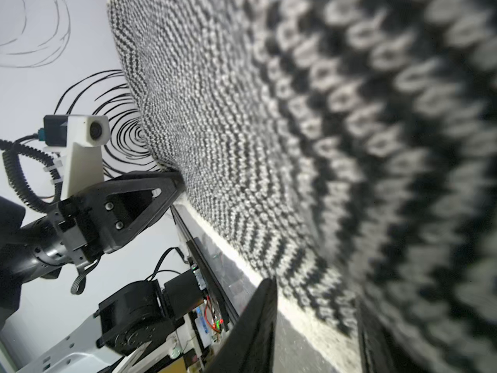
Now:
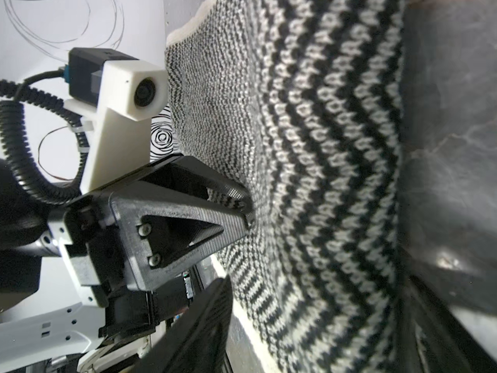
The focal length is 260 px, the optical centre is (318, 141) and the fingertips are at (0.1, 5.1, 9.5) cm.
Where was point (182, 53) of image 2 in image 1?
[126, 2]
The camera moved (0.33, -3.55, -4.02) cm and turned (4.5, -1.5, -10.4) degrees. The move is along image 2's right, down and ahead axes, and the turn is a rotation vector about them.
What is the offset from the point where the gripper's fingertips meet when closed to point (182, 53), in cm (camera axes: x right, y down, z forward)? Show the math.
Same point in image 1: (126, 2)
Lens distortion: small
Without the rotation = (126, 2) rotated by (-4.5, 1.5, 10.4) degrees = (169, 0)
Parallax in y = 0 - 53 = -53 px
Pixels from centre = 0 - 141 = -141 px
Depth = (focal length * move down - pixels from centre * move ahead) / parallax = (260 * (-3.55) - (-141) * (-4.02)) / (-53) = (-923 - 566.82) / (-53) = -1489.82 / (-53) = 28.1 cm
Right of the camera ≈ -14.7 cm
Down from the camera ≈ -8.9 cm
From the fingertips = (right, down, depth) - fingertips = (-14.7, -8.9, 28.1) - (0.1, 5.1, 9.5) = (-14.8, -14.0, 18.6) cm
Is that point where the fingertips would close? no
